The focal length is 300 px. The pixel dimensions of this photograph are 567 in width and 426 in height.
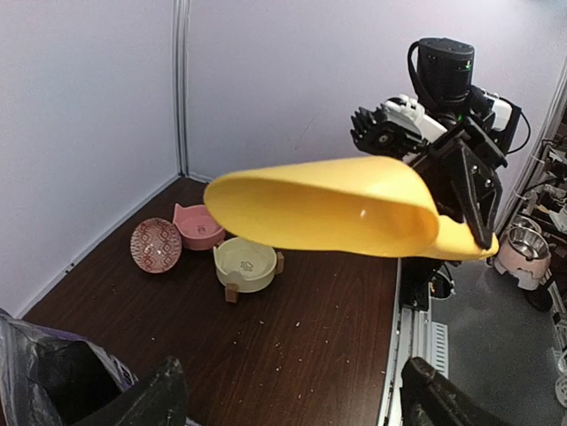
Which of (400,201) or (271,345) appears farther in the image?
(271,345)

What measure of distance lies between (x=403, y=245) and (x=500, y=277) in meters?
0.77

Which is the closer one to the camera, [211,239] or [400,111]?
[400,111]

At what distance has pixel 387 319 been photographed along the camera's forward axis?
1.872 feet

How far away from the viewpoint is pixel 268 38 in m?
0.67

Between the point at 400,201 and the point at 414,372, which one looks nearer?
the point at 414,372

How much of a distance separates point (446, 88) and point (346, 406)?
467 millimetres

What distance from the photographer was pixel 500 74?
1.743ft

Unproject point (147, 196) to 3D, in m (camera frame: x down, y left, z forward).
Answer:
(-0.075, 0.431, 0.822)

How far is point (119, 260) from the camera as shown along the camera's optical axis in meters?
0.61

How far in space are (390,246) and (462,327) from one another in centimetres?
55.8

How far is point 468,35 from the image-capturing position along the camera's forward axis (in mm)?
512

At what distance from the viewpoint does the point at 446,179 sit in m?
0.23

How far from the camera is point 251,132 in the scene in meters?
0.84

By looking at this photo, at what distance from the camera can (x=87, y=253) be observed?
608 mm

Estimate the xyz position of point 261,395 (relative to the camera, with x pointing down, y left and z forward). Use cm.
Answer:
(27.7, 4.8, 42.2)

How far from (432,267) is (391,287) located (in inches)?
4.15

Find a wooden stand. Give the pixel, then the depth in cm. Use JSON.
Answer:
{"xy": [231, 293], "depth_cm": 54.7}
